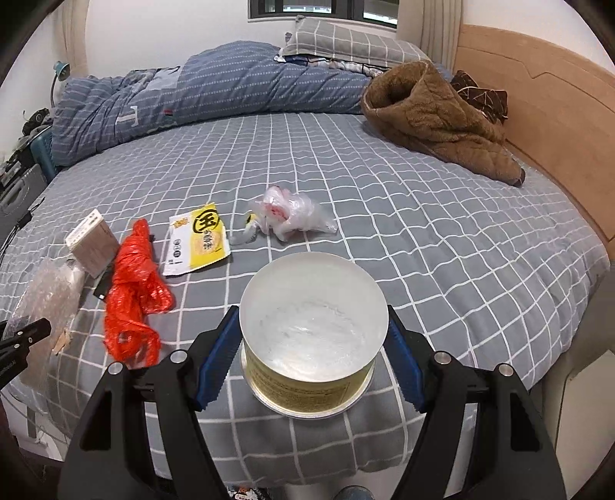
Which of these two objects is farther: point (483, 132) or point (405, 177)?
point (483, 132)

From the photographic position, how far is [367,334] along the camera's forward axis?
3.51 inches

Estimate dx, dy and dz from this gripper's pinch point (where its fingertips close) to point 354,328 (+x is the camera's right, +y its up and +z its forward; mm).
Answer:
(16, 5, -39)

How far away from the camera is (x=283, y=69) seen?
2.158 feet

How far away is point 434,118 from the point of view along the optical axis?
451 millimetres

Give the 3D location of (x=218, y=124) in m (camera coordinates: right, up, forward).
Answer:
(-0.326, 0.435, 0.691)

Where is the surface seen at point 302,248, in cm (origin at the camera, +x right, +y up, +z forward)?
(-1.3, 0.2, 28.4)

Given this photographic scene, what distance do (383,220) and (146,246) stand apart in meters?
0.313

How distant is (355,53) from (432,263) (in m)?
0.890

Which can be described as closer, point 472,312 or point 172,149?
point 472,312

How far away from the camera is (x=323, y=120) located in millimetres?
698

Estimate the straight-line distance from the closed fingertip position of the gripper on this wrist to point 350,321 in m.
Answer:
0.040

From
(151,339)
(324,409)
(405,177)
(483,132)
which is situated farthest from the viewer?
(483,132)

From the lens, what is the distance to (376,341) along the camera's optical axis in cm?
8.7

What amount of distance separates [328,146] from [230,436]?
56.6 cm

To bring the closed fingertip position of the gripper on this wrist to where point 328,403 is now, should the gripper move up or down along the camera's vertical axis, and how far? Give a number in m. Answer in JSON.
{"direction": "down", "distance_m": 0.041}

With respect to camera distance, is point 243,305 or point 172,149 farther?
point 172,149

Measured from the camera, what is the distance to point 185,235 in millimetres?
283

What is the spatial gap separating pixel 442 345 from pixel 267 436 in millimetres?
179

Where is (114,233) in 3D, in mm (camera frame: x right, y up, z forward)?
(-335, 29, 295)

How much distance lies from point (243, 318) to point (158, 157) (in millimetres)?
663

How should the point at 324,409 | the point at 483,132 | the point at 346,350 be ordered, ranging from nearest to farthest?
the point at 346,350 → the point at 324,409 → the point at 483,132

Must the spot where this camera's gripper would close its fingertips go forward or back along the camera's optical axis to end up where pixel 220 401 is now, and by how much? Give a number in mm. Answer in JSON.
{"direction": "forward", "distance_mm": 25}

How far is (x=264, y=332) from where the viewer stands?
0.088 m

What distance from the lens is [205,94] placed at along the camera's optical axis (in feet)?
2.088

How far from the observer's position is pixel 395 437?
146 mm

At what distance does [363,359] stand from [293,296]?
3.9 centimetres
